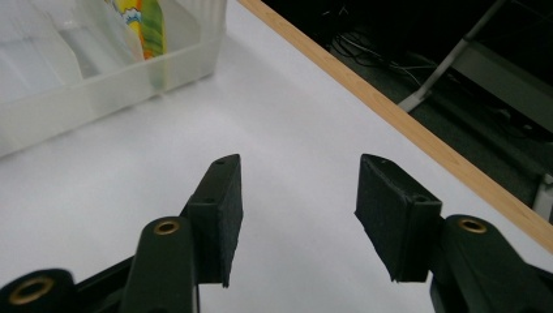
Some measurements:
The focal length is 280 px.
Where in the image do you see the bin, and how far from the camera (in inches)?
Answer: [98, 78], 7.6 in
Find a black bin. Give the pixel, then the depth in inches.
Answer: No black bin visible.
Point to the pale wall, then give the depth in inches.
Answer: Pale wall not visible.
